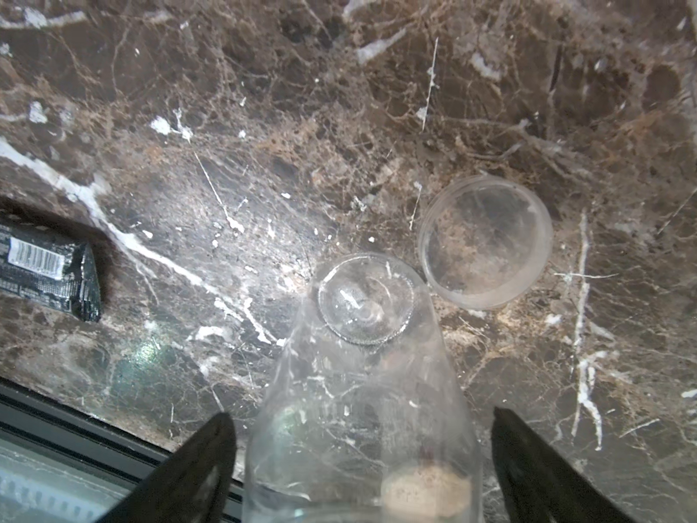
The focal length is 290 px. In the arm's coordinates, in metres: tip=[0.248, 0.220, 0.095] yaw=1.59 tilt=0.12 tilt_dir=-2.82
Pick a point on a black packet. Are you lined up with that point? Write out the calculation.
Black packet: pixel (22, 257)
Going straight down, the gripper lands at: (369, 296)
Error right in the picture ~ -0.190 m
Error up in the picture ~ 0.026 m
Picture right, in the arm's axes = (cos(yaw), sin(yaw)) = (cos(1.59), sin(1.59)) = (-0.019, 1.000)
Picture up, in the arm's axes = (-sin(yaw), cos(yaw)) = (-1.000, -0.019)
Move = error right * picture right + error up * picture up = -0.190 * (-0.019, 1.000) + 0.026 * (-1.000, -0.019) = (-0.022, -0.190) m
Goal = tip + move = (0.248, 0.220) + (-0.022, -0.190) = (0.226, 0.030) m
Length of the move = sqrt((-0.022)**2 + (-0.190)**2) = 0.191 m
Lined up (within 0.02 m)? 0.191 >= 0.02, so no
